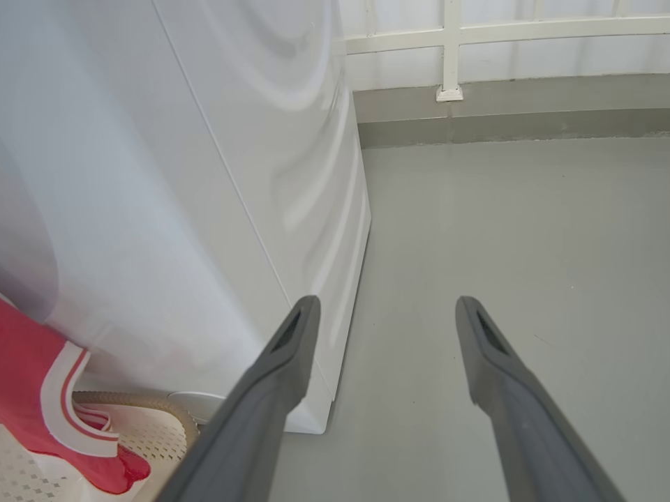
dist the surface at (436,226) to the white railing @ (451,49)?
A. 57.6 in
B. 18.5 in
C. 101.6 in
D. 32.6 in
B
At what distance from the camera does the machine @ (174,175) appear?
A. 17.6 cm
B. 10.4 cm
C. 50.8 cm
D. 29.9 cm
A
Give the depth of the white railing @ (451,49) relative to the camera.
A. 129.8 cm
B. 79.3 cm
B
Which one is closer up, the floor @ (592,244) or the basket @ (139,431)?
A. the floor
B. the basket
B
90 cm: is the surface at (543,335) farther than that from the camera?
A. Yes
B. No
B
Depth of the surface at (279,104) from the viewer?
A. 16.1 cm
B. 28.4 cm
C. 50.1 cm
B
